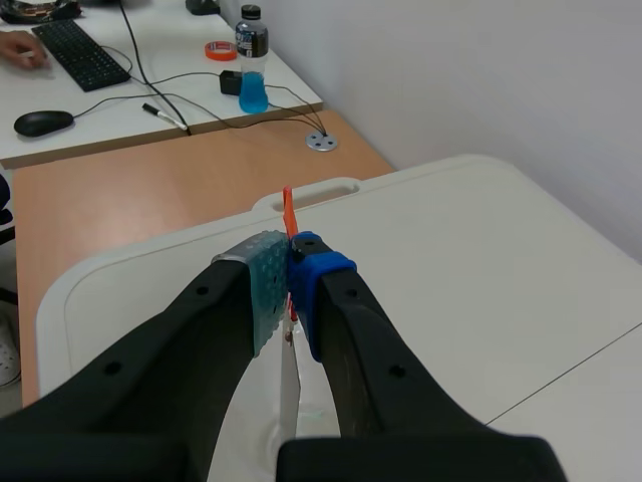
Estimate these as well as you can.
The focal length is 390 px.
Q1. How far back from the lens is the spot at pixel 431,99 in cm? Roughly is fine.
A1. About 70 centimeters from the camera.

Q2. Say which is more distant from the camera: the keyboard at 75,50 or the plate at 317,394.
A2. That's the keyboard.

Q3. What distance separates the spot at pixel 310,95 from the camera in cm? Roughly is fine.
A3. Looks like 100 centimeters.

